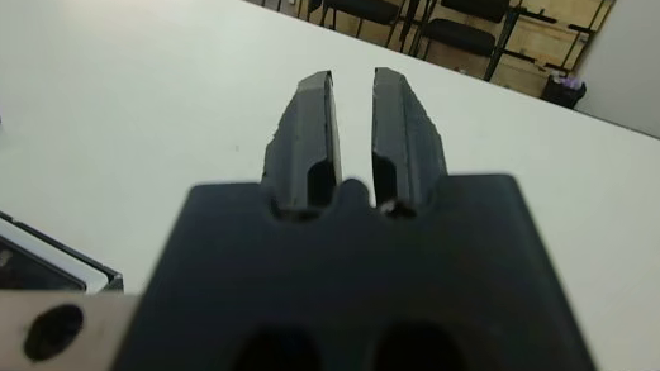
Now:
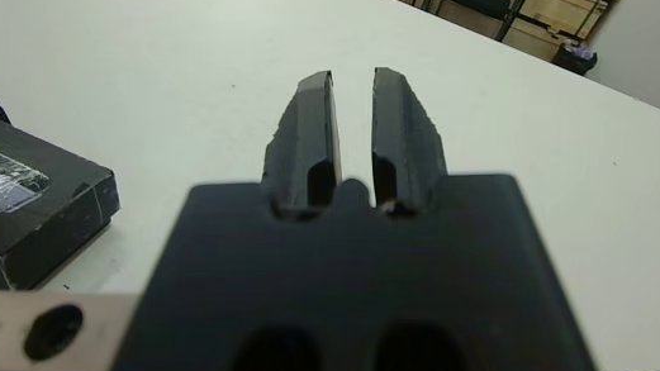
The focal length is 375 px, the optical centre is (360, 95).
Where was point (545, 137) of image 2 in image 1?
[539, 174]
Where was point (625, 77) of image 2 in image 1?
[615, 105]
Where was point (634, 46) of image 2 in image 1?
[619, 74]
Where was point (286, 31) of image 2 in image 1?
[279, 86]
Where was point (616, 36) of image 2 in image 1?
[601, 65]
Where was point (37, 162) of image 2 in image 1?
moved
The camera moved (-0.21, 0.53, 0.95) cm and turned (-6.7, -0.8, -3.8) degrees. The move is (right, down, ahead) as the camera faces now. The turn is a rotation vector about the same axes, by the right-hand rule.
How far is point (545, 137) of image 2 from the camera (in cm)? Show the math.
Same point in image 1: (539, 174)
Lens distortion: small
Without the rotation = (539, 174) rotated by (6.7, 0.8, 3.8) degrees = (538, 141)
Parallax in x = 538 − 545 = -7 px, too small to triangulate
Depth by eye ≈ 39.3 cm
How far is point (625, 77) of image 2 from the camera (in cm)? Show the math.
Same point in image 1: (615, 105)
Lens distortion: small
Without the rotation = (615, 105) rotated by (6.7, 0.8, 3.8) degrees = (623, 78)
Parallax in x = 623 − 625 = -2 px, too small to triangulate
Depth by eye ≈ 250.9 cm
